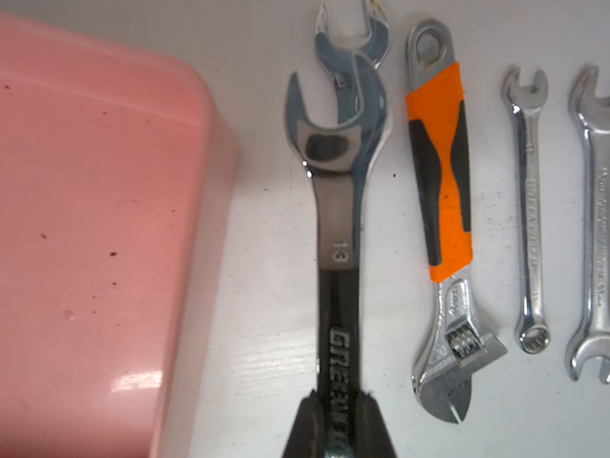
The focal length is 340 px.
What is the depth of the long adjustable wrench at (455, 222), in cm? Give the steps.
Actual size ≈ 20.7 cm
Opposite edges: (452, 45), (460, 421)
Size in the image = √((460 − 452)² + (421 − 45)²) = 376 px
Distance = focal length × actual size / size in the image = 340 × 20.7 / 376 = 18.7 cm
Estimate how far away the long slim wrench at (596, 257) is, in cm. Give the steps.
Actual size ≈ 15.2 cm
Opposite edges: (593, 357), (602, 97)
Size in the image = √((602 − 593)² + (357 − 97)²) = 260 px
Distance = focal length × actual size / size in the image = 340 × 15.2 / 260 = 19.9 cm
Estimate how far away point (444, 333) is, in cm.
20.2
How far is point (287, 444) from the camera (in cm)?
7.6
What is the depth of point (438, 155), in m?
0.173
